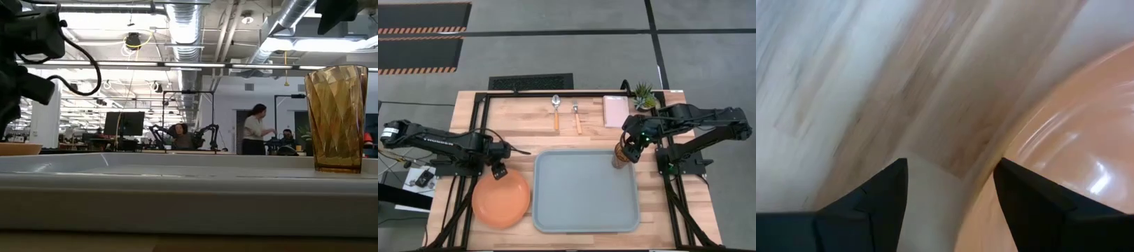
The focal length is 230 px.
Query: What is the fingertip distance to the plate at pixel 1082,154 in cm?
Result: 8.9 cm
